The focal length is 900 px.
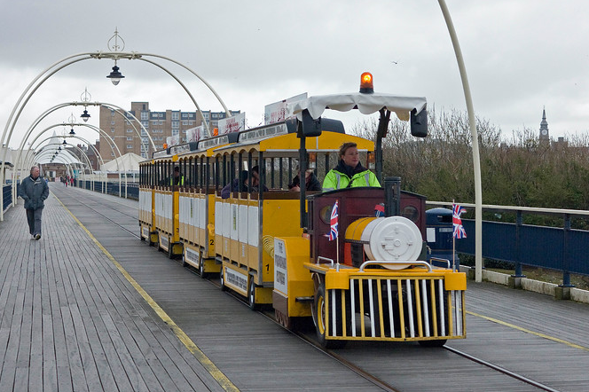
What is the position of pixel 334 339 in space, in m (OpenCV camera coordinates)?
(0.44, 1.55, 9.69)

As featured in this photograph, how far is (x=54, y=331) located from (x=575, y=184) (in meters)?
19.3

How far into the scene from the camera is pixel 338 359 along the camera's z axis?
30.8ft

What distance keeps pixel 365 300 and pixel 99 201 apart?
6014cm

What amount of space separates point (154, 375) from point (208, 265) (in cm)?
844

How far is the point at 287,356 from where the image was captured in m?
9.57

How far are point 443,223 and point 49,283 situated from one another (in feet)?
24.8

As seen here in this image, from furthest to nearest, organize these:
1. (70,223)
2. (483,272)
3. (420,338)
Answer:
(70,223)
(483,272)
(420,338)

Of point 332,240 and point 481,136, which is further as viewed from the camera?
point 481,136

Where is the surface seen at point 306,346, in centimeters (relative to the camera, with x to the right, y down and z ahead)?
(14, 171, 1016)

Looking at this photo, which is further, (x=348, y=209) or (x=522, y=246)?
(x=522, y=246)

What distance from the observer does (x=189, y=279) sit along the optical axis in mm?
16957

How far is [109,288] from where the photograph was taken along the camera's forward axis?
1518cm

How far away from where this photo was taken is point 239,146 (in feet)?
45.2

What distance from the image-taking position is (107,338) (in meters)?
10.5

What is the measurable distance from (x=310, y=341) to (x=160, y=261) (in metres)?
10.7

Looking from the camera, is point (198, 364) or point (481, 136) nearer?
point (198, 364)

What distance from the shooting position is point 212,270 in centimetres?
1686

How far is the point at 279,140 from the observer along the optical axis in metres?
12.5

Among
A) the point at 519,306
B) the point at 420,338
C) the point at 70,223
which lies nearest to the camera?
the point at 420,338

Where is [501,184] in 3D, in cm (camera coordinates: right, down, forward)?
(610, -33, 2632)

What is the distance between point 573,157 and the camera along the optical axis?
100 feet

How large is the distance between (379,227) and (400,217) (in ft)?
0.91
